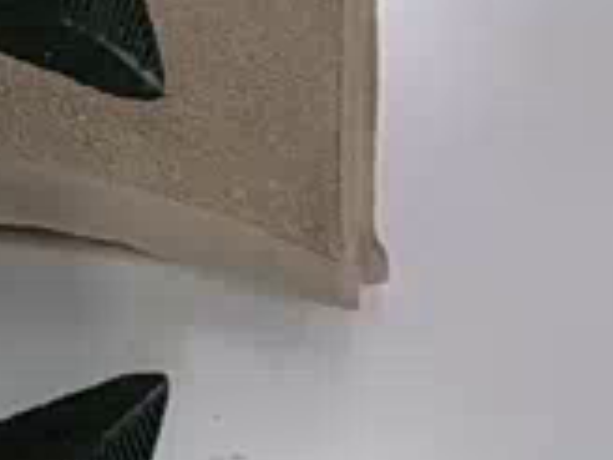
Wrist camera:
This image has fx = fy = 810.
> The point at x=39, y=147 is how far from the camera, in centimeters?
23.8
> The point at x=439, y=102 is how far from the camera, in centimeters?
34.7
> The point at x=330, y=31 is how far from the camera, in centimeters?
31.2
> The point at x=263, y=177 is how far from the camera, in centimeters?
28.0
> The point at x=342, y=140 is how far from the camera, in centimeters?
30.4
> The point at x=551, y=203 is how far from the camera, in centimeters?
37.8
